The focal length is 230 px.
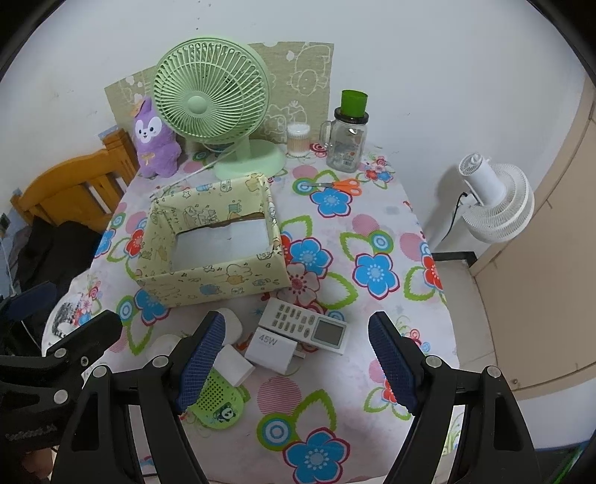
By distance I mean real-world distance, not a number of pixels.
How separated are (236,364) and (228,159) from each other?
0.443 m

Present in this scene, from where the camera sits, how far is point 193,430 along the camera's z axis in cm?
22.5

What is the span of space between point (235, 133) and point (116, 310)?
391mm

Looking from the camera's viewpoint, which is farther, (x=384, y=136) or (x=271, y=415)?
(x=384, y=136)

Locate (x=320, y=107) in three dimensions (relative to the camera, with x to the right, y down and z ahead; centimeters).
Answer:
(6.2, -37.4, 49.2)

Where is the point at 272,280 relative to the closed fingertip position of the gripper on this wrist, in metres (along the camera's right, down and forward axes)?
(-0.033, -0.002, 0.173)

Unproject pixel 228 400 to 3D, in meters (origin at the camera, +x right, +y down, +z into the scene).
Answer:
(-0.089, 0.191, 0.248)

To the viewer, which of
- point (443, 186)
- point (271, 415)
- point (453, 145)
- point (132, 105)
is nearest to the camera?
point (271, 415)

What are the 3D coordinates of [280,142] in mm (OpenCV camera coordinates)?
(-45, -310, 579)

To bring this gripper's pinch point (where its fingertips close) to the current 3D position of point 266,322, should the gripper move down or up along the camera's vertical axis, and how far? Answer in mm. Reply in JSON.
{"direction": "down", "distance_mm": 55}

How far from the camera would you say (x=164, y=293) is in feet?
0.908

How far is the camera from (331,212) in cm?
43.2

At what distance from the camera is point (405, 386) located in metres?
0.069

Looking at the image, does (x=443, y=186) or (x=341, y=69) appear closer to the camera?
(x=341, y=69)

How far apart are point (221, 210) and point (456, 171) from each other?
798mm

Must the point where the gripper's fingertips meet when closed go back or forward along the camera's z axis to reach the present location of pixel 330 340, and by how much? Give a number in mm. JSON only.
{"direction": "forward", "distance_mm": 157}

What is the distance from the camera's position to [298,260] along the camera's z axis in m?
0.374

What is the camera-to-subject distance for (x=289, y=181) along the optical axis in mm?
481

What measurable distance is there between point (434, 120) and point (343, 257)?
0.529m

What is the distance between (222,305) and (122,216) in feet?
1.221

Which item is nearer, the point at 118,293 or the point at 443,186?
the point at 118,293

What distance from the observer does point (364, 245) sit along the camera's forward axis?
0.391 meters

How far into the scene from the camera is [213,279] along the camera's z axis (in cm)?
26.7

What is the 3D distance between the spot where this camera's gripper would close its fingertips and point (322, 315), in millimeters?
185

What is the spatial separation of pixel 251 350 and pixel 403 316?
0.755 ft

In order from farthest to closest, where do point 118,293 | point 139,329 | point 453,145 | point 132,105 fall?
point 453,145 → point 132,105 → point 118,293 → point 139,329

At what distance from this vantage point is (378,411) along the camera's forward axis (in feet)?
0.803
